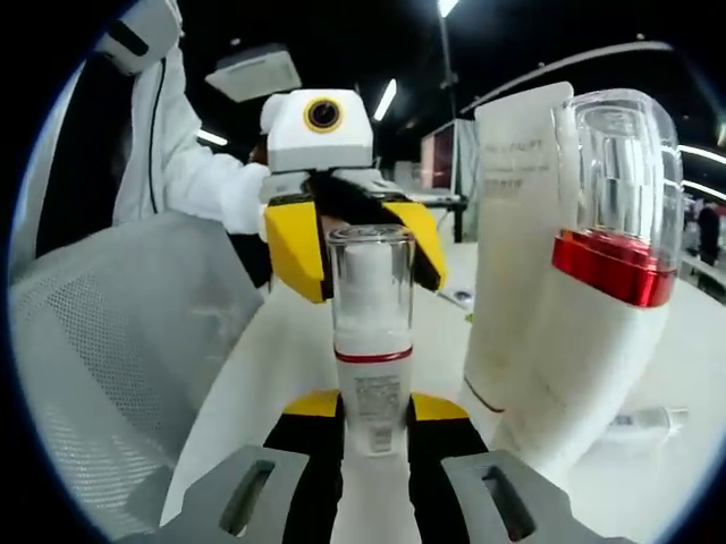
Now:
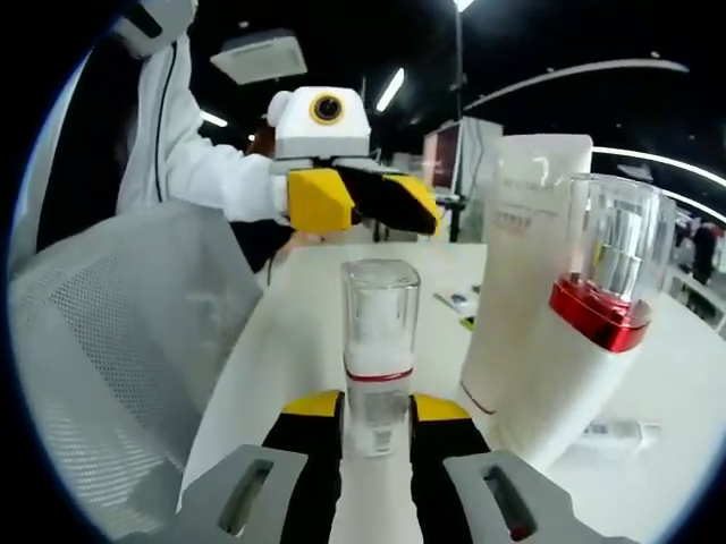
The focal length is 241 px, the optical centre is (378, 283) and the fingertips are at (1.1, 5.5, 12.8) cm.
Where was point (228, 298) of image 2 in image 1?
[232, 311]
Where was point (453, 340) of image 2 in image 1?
[457, 337]
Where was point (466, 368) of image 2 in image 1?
[469, 363]
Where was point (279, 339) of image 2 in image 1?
[278, 344]
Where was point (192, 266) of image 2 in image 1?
[190, 277]
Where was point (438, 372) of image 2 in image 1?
[441, 372]
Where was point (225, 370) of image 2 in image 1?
[220, 374]
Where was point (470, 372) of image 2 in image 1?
[473, 366]
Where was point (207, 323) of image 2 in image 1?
[212, 336]
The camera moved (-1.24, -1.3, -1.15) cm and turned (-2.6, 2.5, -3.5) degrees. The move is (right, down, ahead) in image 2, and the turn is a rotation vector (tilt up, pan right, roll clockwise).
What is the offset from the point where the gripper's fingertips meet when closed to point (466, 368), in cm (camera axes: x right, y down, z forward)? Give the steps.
Match in image 1: (469, 363)
Lens distortion: small
Without the rotation = (469, 363) rotated by (2.6, -2.5, 3.5) degrees = (451, 355)
Parallax in x = 451 - 466 = -15 px
Pixels from centre = 451 - 378 = 73 px
Depth = (focal length * move right - pixels from centre * move ahead) / parallax = (241 * (-1.24) - 73 * (-1.15)) / (-15) = (-298.84 - (-83.95)) / (-15) = -214.89 / (-15) = 14.3 cm
Right of the camera ≈ 5.8 cm
Down from the camera ≈ 5.6 cm
From the fingertips = (right, down, depth) - fingertips = (5.8, 5.6, 14.3) - (1.1, 5.5, 12.8) = (4.7, 0.1, 1.5) cm
Would closing now pinch that exact spot? no
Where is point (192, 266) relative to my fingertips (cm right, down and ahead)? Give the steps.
Match in image 1: (190, 277)
Lens distortion: too large to triangulate
Depth by eye ≈ 22.7 cm
Right of the camera ≈ -22.6 cm
Down from the camera ≈ -2.0 cm
From the fingertips = (right, down, depth) - fingertips = (-22.6, -2.0, 22.7) - (1.1, 5.5, 12.8) = (-23.7, -7.5, 9.9) cm
Would closing now pinch that exact spot? no
